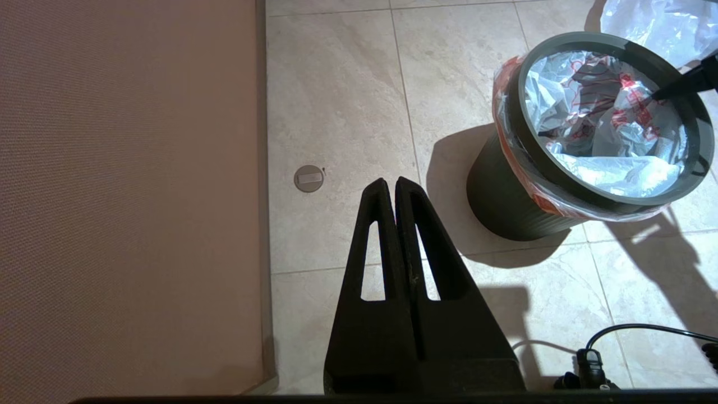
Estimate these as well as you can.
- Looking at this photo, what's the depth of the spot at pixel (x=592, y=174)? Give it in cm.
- Roughly 42.9 cm.
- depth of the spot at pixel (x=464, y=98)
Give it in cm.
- Depth: 82.0 cm.
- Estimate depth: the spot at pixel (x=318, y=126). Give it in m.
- Estimated at 0.777 m.
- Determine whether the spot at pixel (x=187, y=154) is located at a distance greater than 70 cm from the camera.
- no
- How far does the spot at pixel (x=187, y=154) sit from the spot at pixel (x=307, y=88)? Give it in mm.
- Best guess: 467 mm.
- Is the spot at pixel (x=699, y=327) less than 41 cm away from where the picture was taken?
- no
